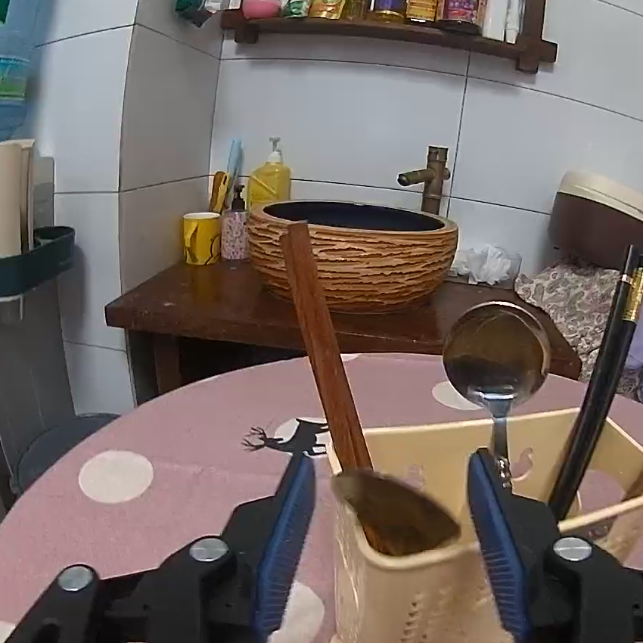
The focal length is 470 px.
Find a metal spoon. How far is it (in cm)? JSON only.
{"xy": [497, 349], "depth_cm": 18.9}
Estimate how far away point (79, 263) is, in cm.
70.7
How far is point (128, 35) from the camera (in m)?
0.551
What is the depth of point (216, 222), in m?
0.921
